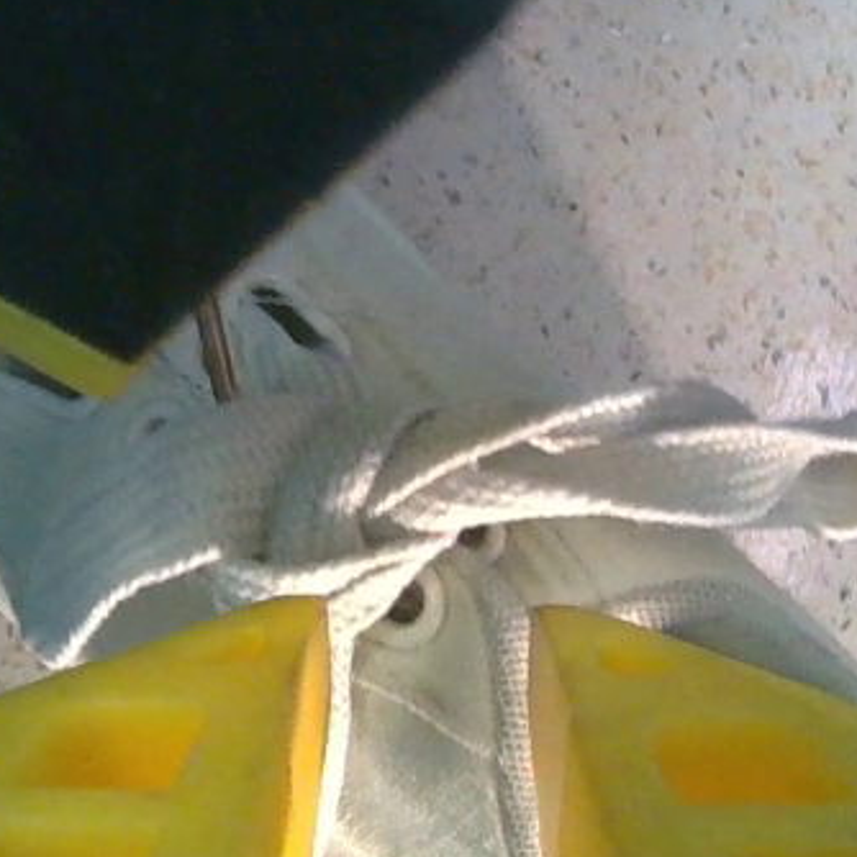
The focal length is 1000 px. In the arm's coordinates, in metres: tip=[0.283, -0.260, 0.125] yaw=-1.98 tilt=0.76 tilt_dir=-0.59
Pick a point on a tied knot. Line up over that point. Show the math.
Tied knot: at (365, 504)
Where the gripper would land: (386, 636)
Offset right in the image ≈ -0.005 m
Offset up in the image ≈ 0.015 m
Image right, in the arm's axes = (cos(yaw), sin(yaw)) = (cos(-1.98), sin(-1.98)) = (-0.398, -0.917)
Image up, in the arm's axes = (-sin(yaw), cos(yaw)) = (0.917, -0.398)
Move = offset right × image right + offset up × image up = -0.005 × (-0.398, -0.917) + 0.015 × (0.917, -0.398) = (0.016, -0.001) m
New position = tip + move = (0.283, -0.260) + (0.016, -0.001) = (0.299, -0.261) m
Distance to move = √(0.016² + (-0.001)²) = 0.016 m
Already lined up (within 0.02 m)? 0.016 < 0.02, so yes
